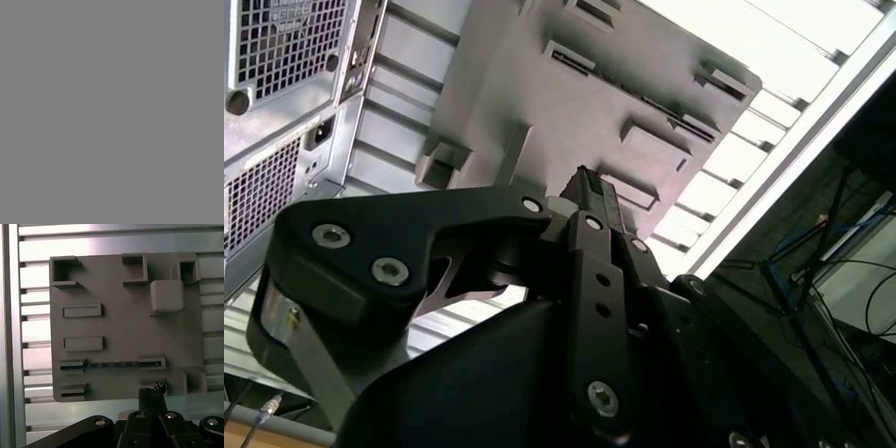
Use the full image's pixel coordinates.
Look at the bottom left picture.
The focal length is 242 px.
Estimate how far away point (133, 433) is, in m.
0.093
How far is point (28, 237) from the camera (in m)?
0.362
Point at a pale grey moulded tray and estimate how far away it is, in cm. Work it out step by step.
Position in the image: (119, 326)
Edge pixels: (51, 329), (201, 322)
Span in the image = √((201 − 51)² + (329 − 322)²) = 150 px
Physical span ≈ 21.8 cm
Distance = focal length × physical span ÷ span in the image = 242 × 21.8 ÷ 150 = 35.2 cm
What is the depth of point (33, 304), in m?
0.355
